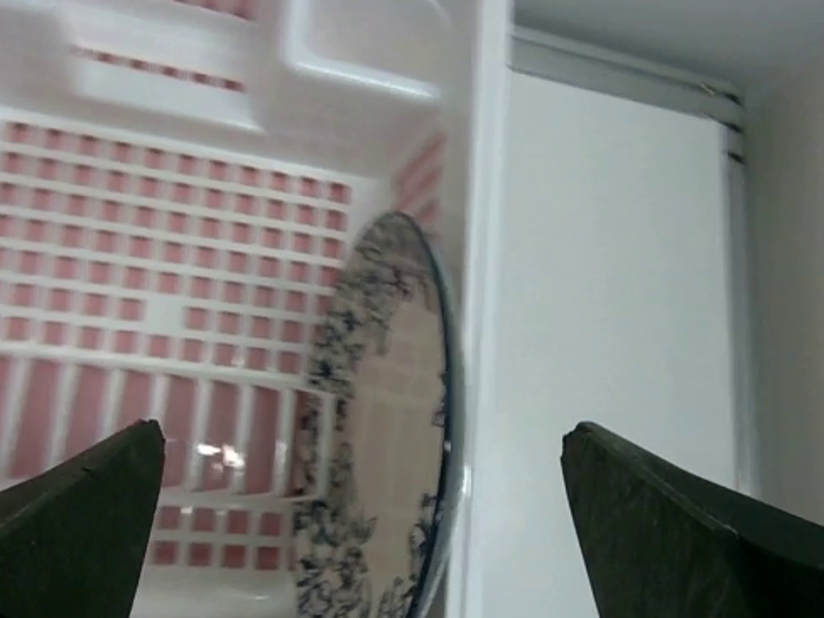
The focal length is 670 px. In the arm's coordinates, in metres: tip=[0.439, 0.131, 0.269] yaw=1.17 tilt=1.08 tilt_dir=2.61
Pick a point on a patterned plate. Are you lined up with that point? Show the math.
Patterned plate: pixel (380, 465)
Going straight down, the gripper lands at: (259, 463)
Gap right in the picture ≈ 0.050 m
Gap up in the picture ≈ -0.003 m
Picture right, in the arm's axes = (cos(yaw), sin(yaw)) = (cos(1.17), sin(1.17)) = (0.390, 0.921)
Picture up, in the arm's axes = (-sin(yaw), cos(yaw)) = (-0.921, 0.390)
Move = gap right · picture right + gap up · picture up = 0.050 · (0.390, 0.921) + (-0.003) · (-0.921, 0.390) = (0.022, 0.045) m
Goal = tip + move = (0.439, 0.131) + (0.022, 0.045) = (0.461, 0.176) m
Length of the move = √(0.022² + 0.045²) = 0.050 m
Lined up (within 0.02 m)? 0.050 ≥ 0.02, so no
